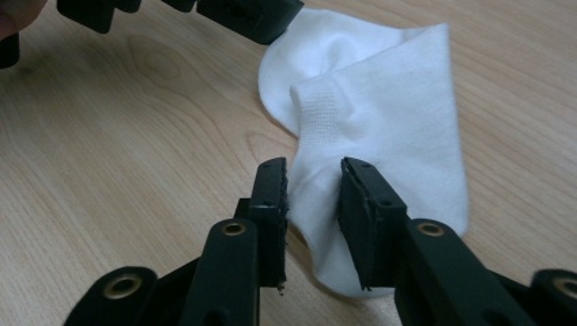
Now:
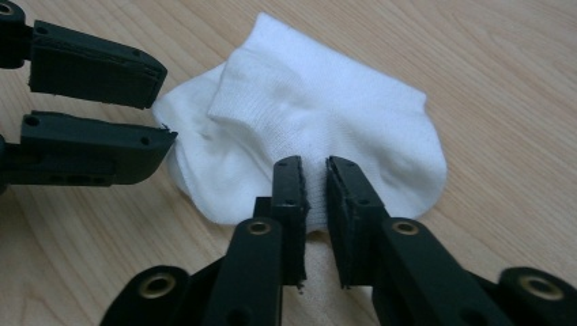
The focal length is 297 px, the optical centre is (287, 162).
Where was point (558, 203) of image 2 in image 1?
out of view
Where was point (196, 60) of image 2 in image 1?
out of view
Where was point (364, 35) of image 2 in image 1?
out of view
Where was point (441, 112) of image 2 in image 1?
out of view
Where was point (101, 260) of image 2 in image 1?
out of view
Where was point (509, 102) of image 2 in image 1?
out of view
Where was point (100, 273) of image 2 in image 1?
out of view
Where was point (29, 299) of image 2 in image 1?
out of view
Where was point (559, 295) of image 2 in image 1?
on the gripper
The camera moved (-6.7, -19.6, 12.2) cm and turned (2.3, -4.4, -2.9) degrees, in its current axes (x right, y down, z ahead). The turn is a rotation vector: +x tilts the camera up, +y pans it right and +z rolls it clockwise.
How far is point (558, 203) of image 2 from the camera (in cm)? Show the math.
In image 1: out of view, so can't triangulate
Depth by eye ~ 10.9 cm
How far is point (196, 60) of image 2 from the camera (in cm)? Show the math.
In image 1: out of view, so can't triangulate
Depth by eye ~ 15.8 cm
